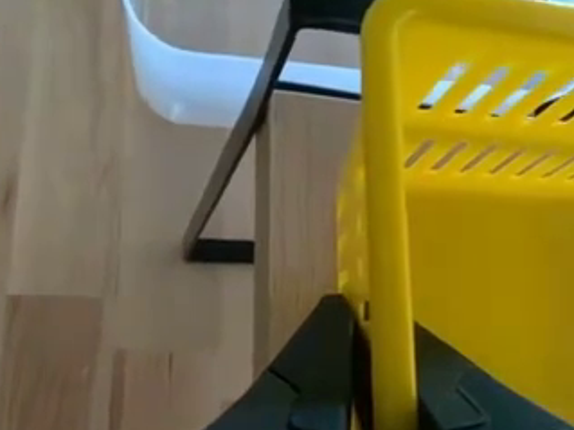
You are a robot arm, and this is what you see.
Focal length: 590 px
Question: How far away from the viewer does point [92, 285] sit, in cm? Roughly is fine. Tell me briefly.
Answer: 26 cm.

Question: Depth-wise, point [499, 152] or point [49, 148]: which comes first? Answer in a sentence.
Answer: Point [499, 152] is nearer the lens.

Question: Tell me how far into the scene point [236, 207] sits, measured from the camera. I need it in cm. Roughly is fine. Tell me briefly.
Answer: 28 cm, roughly.

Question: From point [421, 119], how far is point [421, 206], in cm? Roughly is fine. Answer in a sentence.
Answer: I'd say 3 cm.

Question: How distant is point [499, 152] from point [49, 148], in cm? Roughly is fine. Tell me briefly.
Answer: Estimated: 20 cm.

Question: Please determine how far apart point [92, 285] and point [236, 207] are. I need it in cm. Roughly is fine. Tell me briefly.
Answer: ~7 cm

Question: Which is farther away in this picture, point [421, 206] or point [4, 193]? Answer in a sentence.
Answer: Point [4, 193] is farther.

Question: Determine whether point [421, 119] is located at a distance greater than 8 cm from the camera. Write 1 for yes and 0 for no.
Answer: 1

